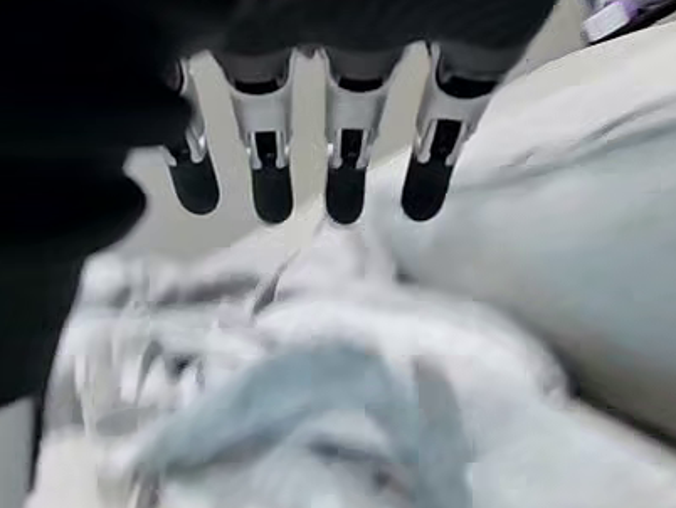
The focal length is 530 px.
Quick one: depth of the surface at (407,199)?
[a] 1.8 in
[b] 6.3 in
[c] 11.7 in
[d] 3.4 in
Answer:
[b]
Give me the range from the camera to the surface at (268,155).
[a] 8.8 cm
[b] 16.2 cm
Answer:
[b]
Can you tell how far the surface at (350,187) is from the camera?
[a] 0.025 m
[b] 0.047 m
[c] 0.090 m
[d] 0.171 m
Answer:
[d]
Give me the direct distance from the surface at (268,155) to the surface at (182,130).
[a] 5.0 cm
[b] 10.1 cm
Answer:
[b]
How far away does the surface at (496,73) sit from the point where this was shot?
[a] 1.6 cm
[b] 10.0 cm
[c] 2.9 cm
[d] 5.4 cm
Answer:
[b]
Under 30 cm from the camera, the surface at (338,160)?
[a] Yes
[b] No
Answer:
[a]
